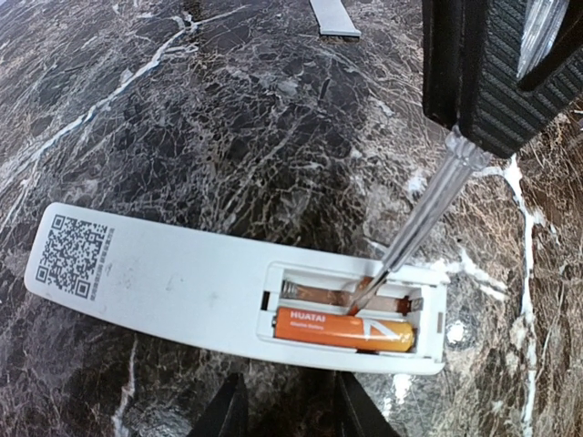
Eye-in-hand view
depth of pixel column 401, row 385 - 98 millimetres.
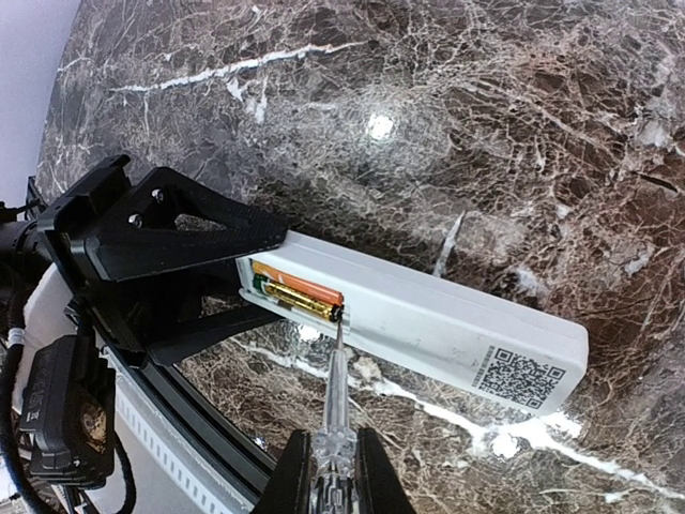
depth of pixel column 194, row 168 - 225 millimetres.
